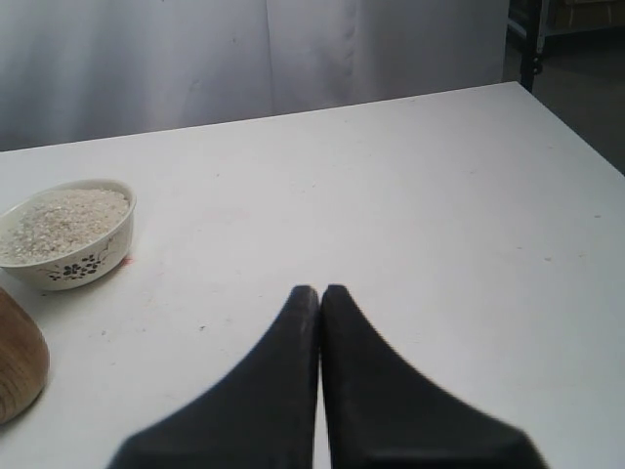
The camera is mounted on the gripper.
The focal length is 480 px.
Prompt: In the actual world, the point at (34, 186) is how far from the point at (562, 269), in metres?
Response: 0.58 metres.

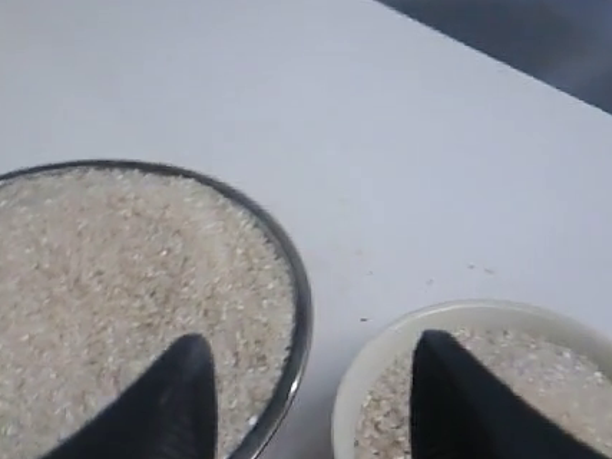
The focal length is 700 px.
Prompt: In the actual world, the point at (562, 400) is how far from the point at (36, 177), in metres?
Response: 0.30 metres.

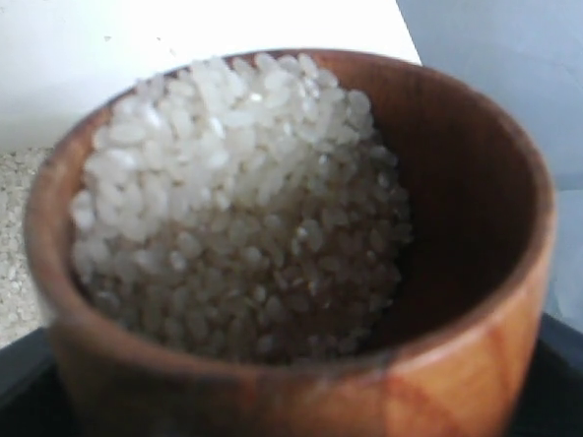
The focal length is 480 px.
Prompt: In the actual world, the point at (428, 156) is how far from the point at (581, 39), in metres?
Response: 0.45 metres.

